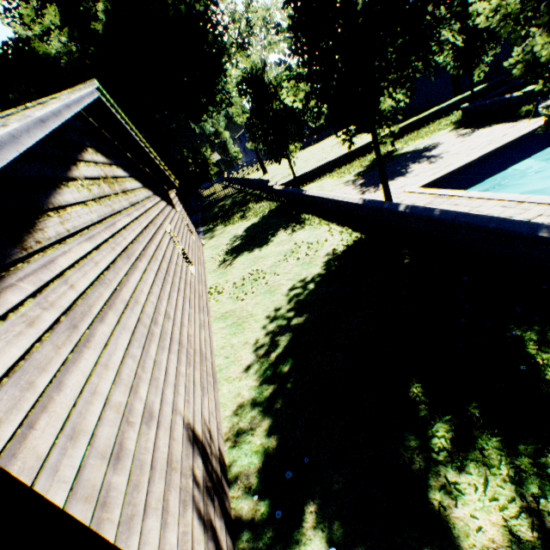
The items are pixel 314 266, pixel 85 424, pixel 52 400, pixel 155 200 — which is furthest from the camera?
pixel 155 200

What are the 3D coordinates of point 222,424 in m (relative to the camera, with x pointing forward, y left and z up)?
(4.51, 0.87, -2.45)

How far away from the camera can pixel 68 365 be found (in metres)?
2.04

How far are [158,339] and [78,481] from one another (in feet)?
7.13

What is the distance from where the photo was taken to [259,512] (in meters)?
3.23

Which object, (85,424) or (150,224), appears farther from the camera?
(150,224)

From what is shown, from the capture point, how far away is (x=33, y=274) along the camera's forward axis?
2.15 metres

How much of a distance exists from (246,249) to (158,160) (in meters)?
4.73

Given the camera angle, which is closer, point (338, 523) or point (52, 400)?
point (52, 400)

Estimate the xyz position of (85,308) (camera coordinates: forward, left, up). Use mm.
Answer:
(2561, 1764, -316)

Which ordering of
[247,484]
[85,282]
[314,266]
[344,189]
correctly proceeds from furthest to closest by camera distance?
[344,189] > [314,266] > [247,484] > [85,282]

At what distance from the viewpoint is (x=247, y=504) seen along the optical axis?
3.35m

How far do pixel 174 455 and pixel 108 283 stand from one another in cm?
201

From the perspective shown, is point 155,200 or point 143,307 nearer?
point 143,307

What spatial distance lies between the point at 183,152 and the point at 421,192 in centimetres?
8227

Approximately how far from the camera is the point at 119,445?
2135 mm

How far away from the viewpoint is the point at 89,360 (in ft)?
7.48

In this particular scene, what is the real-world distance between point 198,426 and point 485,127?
17.8 metres

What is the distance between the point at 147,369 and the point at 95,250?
5.07ft

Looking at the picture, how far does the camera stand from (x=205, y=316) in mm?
7289

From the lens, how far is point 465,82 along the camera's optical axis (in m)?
23.9

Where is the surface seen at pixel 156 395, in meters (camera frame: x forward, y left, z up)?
(3.01, 1.29, -1.32)

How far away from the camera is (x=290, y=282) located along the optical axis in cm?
782
